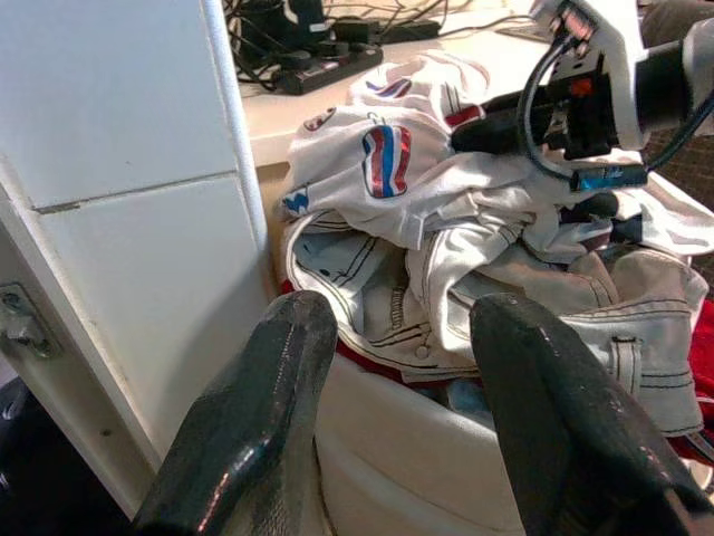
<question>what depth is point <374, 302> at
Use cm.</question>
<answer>31.4 centimeters</answer>
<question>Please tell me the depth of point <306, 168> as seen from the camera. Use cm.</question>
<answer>32.3 centimeters</answer>
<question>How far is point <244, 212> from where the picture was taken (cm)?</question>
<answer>33.1 centimeters</answer>
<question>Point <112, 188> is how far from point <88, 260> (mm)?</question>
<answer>56 millimeters</answer>
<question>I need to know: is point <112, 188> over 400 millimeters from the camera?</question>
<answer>no</answer>
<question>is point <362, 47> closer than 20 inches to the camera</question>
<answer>no</answer>
